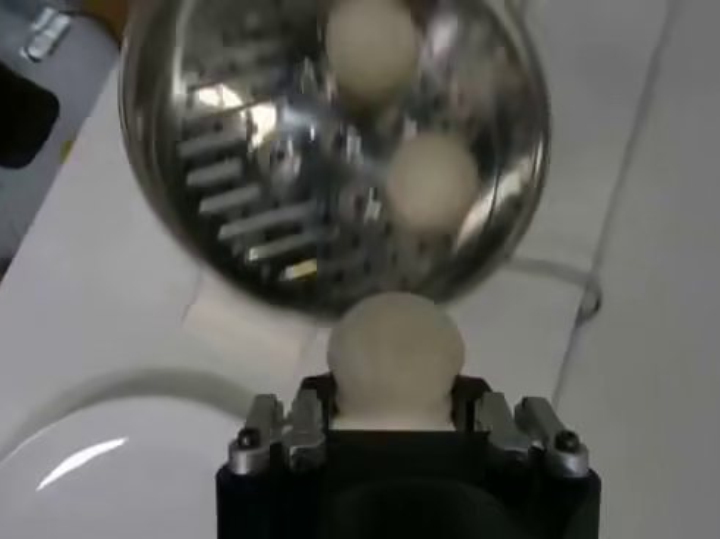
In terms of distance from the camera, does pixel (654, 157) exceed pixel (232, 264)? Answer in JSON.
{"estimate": true}
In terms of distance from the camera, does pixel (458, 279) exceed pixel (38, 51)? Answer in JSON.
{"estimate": false}
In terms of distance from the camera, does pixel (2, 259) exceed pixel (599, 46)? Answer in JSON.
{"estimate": true}
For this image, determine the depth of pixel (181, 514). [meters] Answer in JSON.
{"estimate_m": 0.474}
